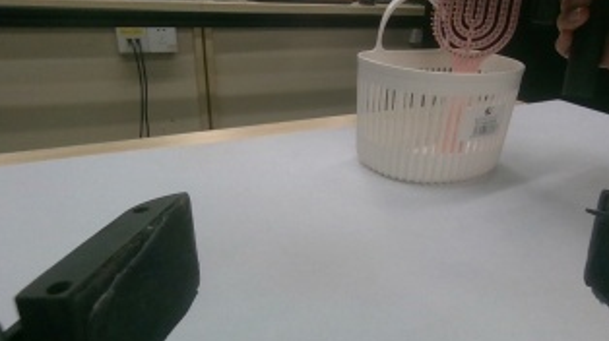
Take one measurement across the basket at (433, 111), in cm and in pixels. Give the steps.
Real span ≈ 13.9 cm
Edges: (358, 71), (510, 113)
Apparent span = sqrt((510 - 358)^2 + (113 - 71)^2) = 158 px
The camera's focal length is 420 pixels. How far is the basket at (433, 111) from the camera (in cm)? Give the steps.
Depth = focal length * real span / apparent span = 420 * 13.9 / 158 = 36.9 cm
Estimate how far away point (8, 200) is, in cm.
30.9
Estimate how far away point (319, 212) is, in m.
0.322
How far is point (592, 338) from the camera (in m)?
0.221
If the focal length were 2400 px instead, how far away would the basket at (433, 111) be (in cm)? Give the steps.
Depth = focal length * real span / apparent span = 2400 * 13.9 / 158 = 211.1 cm
